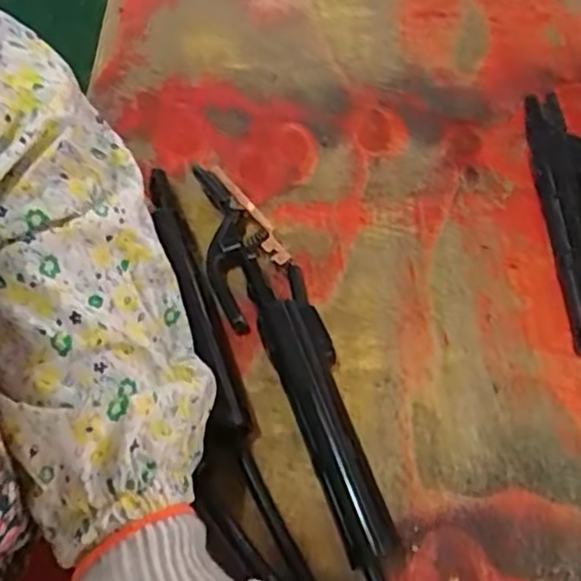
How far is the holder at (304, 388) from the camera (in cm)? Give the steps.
Opposite edges: (197, 166), (391, 554)
True span ≈ 26.0 cm
Apparent span = √((391 − 197)² + (554 − 166)²) = 434 px
Focal length ≈ 630 px
Distance = focal length × true span / apparent span = 630 × 26.0 / 434 = 37.7 cm
